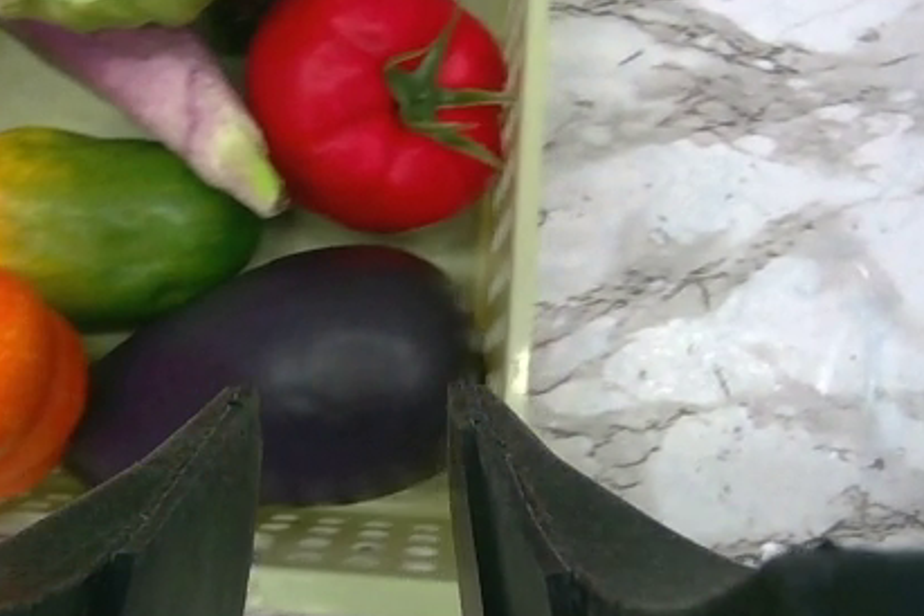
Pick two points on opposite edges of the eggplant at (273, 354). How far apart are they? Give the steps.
True span ≈ 6.6 cm
Opposite edges: (273, 261), (273, 504)
Span in the image = 504 - 261 = 243 px
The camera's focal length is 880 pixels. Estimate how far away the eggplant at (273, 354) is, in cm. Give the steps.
Depth = focal length × true span / span in the image = 880 × 6.6 / 243 = 23.9 cm
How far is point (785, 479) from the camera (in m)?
0.289
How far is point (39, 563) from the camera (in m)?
0.078
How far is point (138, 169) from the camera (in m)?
0.263
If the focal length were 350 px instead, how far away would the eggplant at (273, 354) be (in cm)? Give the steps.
Depth = focal length × true span / span in the image = 350 × 6.6 / 243 = 9.5 cm
